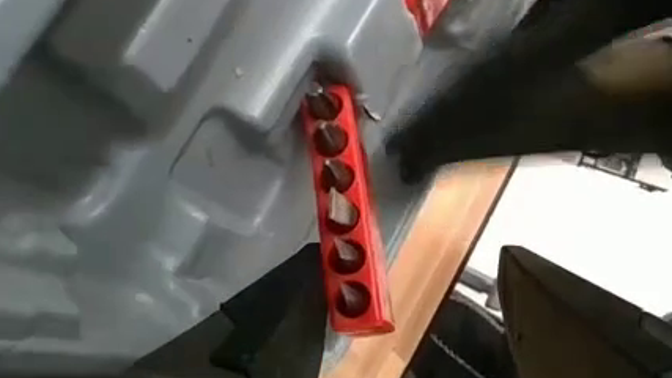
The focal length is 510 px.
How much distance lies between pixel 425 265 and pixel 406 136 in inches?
5.37

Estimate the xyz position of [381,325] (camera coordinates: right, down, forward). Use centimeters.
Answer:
(0.9, 2.7, 10.0)

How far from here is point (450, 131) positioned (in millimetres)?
119

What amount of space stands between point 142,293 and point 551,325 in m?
0.071

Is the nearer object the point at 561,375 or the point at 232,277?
the point at 561,375

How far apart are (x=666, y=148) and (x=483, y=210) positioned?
0.701ft

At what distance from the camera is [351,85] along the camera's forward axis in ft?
0.344

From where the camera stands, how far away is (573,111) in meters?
0.104

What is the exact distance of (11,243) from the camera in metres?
0.075

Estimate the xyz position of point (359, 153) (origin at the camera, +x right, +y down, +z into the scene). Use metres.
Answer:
(0.005, -0.007, 0.104)

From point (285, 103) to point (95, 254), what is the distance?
0.043 m

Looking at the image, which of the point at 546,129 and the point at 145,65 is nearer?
the point at 145,65

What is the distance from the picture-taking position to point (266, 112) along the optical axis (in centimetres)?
9.5

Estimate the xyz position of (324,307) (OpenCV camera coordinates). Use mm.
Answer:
(-2, 22, 98)

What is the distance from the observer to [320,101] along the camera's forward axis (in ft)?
0.349

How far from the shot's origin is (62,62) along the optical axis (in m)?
0.068

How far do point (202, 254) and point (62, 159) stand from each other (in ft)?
0.116

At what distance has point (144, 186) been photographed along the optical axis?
0.291 feet

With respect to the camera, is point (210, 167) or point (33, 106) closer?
point (33, 106)

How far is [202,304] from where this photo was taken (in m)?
0.108

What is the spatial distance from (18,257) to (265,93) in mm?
47
